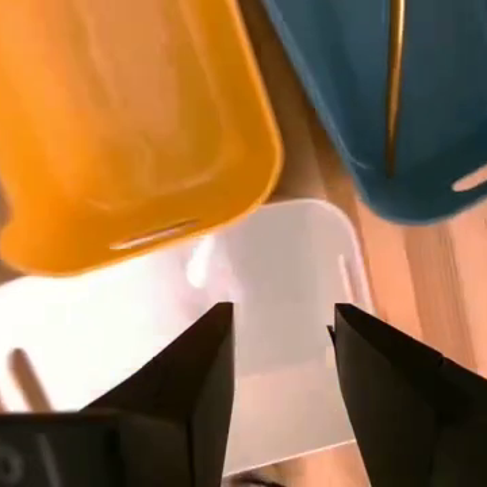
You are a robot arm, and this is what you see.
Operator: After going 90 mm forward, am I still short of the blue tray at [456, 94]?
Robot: Yes.
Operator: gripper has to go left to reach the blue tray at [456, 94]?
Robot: No.
